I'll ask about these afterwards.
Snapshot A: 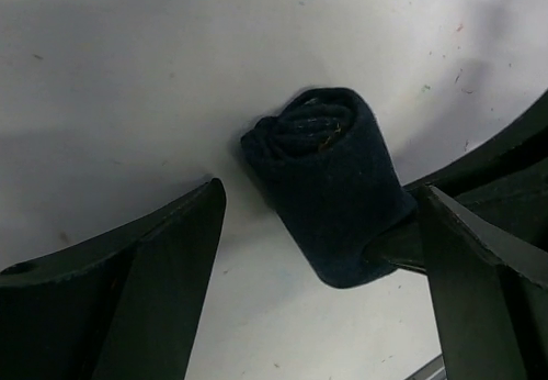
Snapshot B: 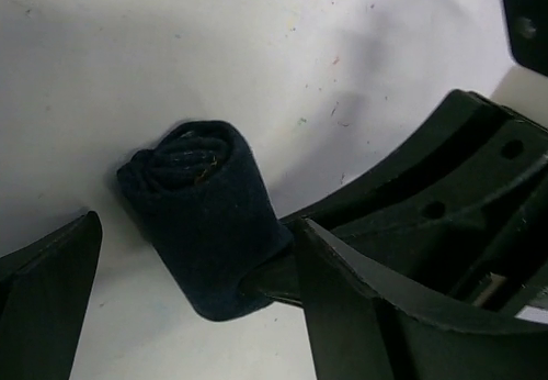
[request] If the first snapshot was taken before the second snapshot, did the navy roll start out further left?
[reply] no
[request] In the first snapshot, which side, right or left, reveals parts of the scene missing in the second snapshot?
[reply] left
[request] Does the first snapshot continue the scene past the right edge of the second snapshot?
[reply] no
